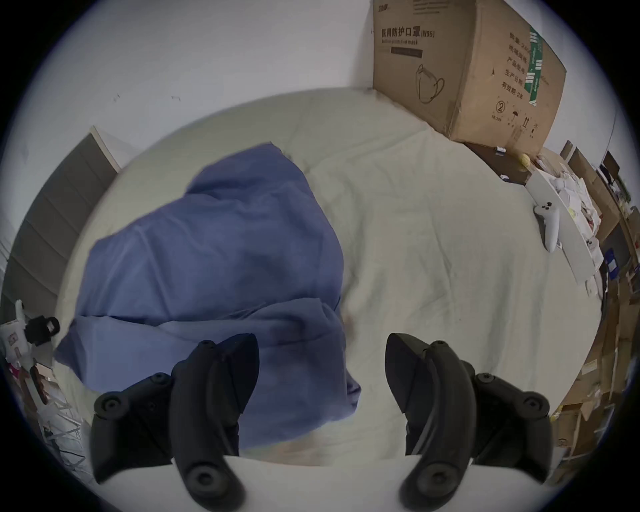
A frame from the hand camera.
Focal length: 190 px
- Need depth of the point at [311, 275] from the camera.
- 19.4 centimetres.
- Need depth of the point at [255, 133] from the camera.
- 38.3 centimetres.
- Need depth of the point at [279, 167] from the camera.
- 25.1 centimetres.
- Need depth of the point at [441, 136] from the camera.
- 34.3 centimetres.
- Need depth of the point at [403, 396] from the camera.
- 7.6 centimetres.
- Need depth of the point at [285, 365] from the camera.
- 15.7 centimetres.
